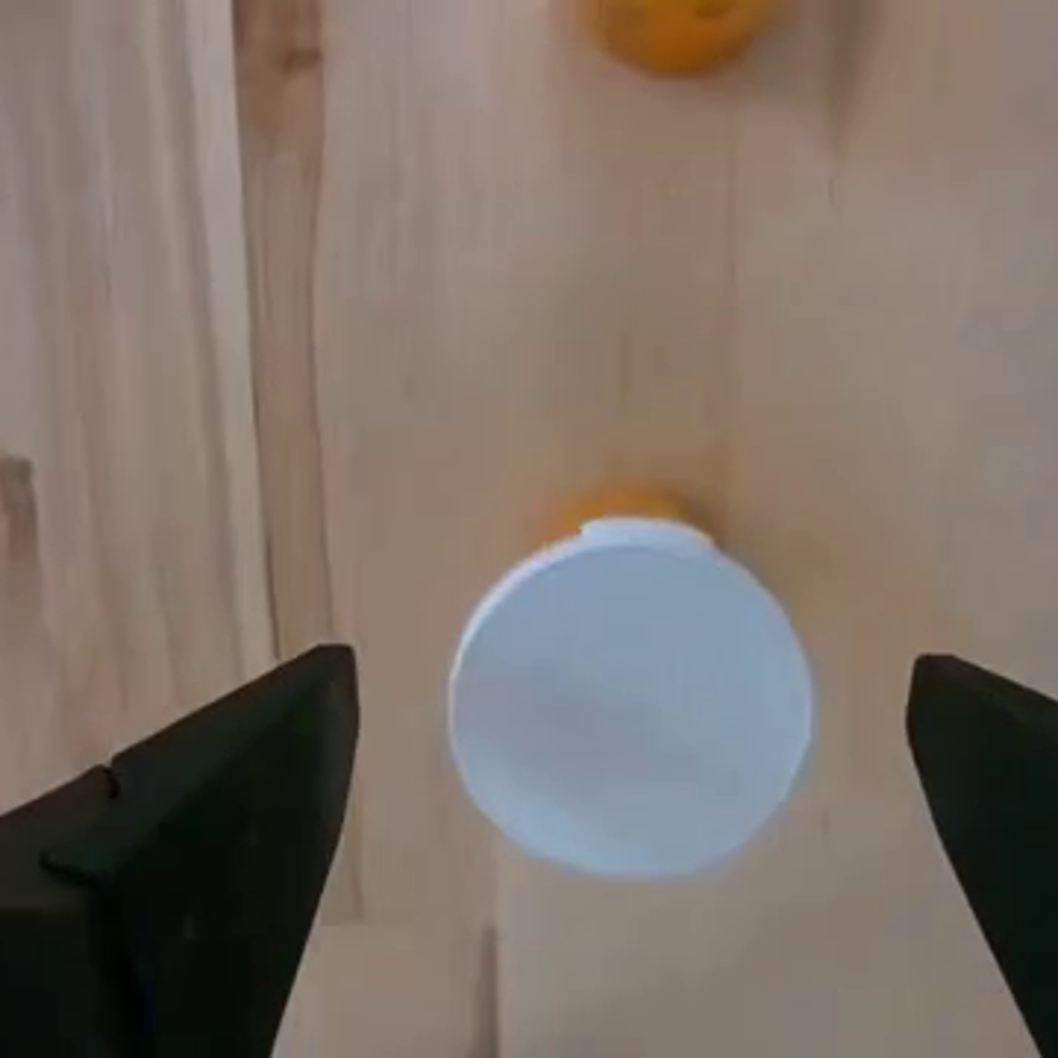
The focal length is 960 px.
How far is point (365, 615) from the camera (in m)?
0.184
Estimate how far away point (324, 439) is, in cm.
17.7
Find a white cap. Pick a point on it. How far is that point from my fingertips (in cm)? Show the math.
Where the fingertips would meet: pixel (650, 703), depth ≈ 11.0 cm
White cap: pixel (630, 674), depth ≈ 11.9 cm
Ahead = object depth − fingertip depth = 11.9 − 11.0 = 0.9 cm
Right of the fingertips ≈ -0.2 cm
Down from the fingertips ≈ -0.2 cm
Straight-line distance = √(ahead² + right² + down²) = √(0.9² + (-0.2)² + (-0.2)²) = 0.9 cm
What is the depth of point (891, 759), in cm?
18.8
